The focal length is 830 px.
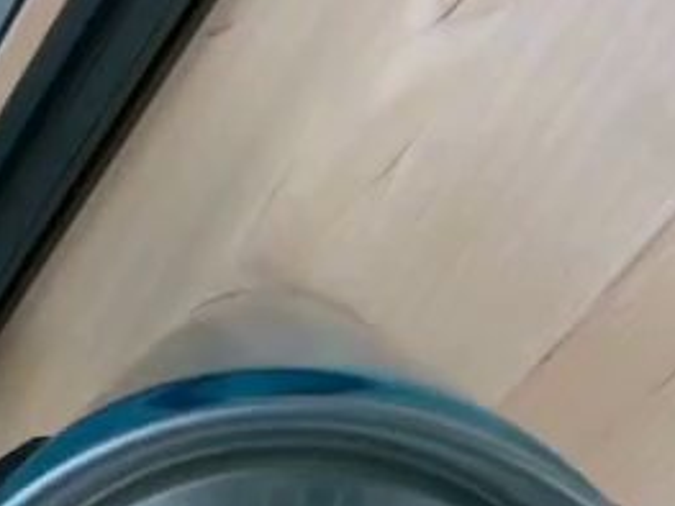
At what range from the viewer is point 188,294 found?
0.18 metres

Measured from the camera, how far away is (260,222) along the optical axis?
177 mm

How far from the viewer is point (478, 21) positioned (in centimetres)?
17.0

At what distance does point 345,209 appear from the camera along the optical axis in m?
0.17

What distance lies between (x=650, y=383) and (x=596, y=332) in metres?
0.01

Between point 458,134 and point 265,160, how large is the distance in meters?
0.04

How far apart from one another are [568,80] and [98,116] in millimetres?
90

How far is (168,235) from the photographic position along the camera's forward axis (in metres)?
0.18

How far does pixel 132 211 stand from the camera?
0.592ft

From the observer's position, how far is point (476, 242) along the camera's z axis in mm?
173

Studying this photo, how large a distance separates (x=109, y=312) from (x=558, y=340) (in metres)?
0.09

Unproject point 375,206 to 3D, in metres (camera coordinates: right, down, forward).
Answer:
(0.007, -0.009, 0.174)

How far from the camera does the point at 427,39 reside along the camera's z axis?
6.74 inches

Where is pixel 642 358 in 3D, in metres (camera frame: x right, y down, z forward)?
(0.056, 0.020, 0.170)

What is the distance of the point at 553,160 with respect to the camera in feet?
0.56

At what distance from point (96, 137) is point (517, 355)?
0.10 meters

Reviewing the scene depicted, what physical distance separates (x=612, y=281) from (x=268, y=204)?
6.7cm

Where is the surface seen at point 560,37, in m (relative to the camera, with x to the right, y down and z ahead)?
(0.039, -0.039, 0.169)
